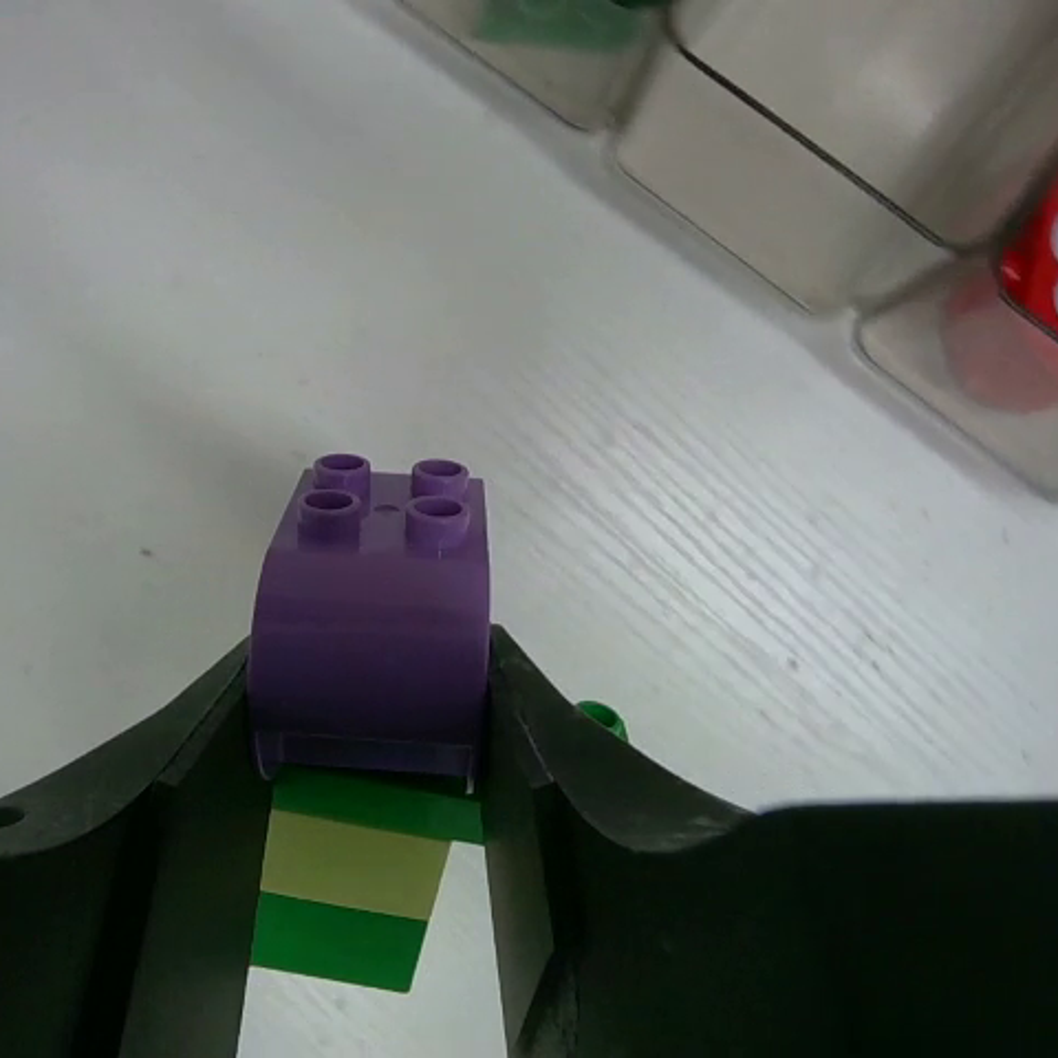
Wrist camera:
Planning a pinch grasp: is the purple lego narrower than the 0.02 m finger gap? Yes or no?
Answer:
no
Checking: how far is the purple lego from my camera right now? Answer in metres. Round it. Leave out the unit.
Answer:
0.12
